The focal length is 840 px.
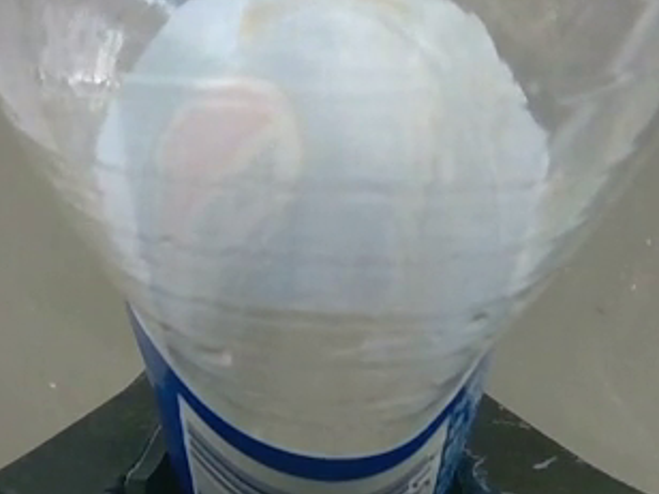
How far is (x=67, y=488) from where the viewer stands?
0.245 ft

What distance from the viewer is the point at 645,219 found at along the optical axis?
0.44m

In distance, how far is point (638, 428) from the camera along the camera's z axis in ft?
1.35

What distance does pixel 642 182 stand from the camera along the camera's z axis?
45.0 centimetres

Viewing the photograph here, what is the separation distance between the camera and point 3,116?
0.56 m

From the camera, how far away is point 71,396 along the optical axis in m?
0.48

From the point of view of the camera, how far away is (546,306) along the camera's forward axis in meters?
0.44
